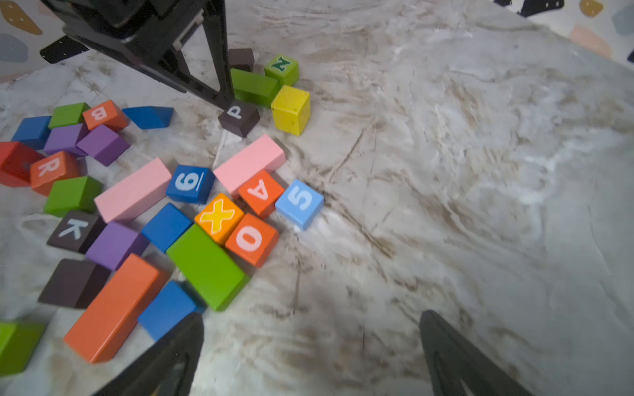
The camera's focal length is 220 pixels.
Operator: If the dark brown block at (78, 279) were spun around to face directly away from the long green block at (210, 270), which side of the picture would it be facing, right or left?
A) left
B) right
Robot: A
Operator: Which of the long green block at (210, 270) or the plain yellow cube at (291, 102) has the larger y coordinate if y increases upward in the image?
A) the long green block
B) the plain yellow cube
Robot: B
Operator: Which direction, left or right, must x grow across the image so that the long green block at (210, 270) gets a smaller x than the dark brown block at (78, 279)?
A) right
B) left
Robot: B
